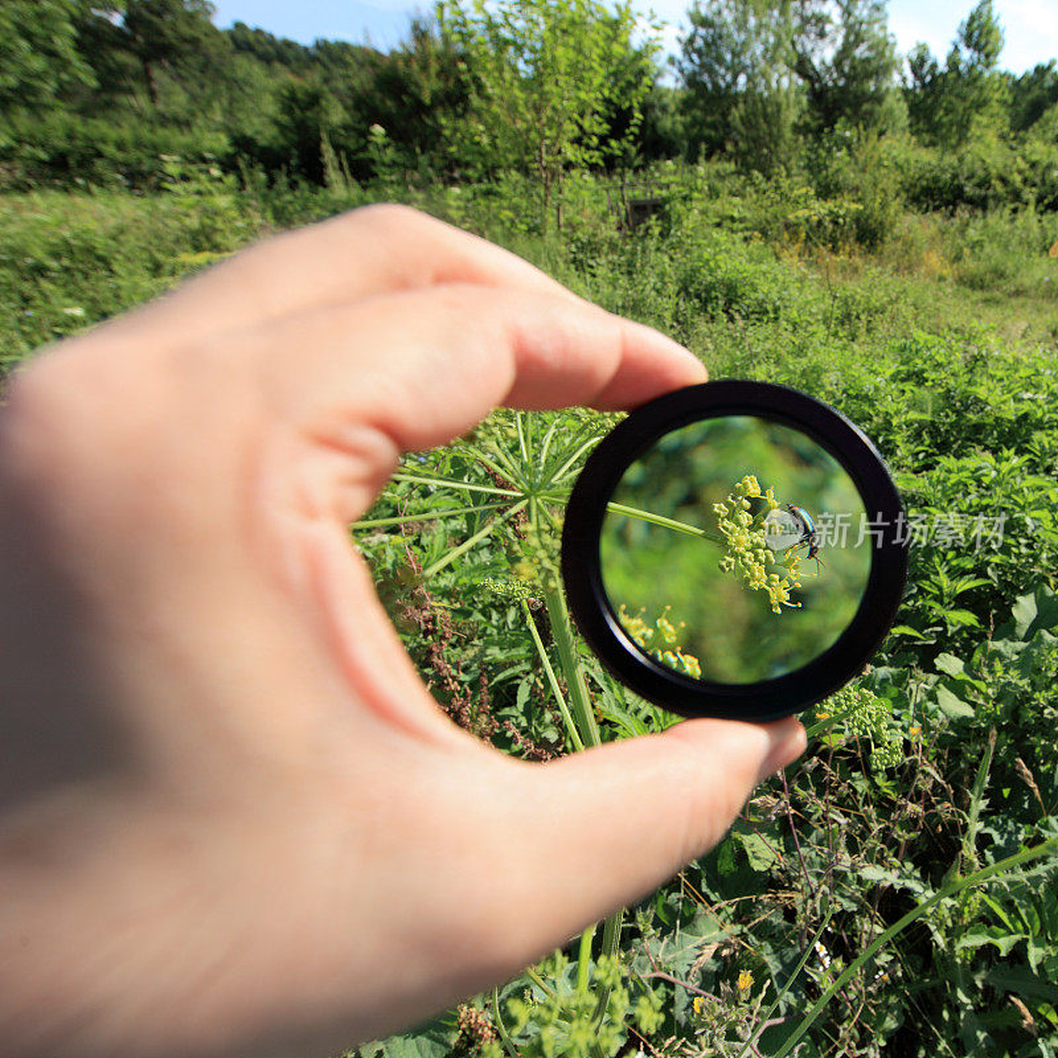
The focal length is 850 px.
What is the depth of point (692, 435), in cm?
15.2
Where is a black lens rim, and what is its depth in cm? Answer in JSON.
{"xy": [705, 689], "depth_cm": 14.0}
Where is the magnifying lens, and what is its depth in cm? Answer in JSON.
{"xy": [734, 550], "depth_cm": 13.8}
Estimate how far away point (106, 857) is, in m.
0.082
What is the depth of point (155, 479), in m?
0.088
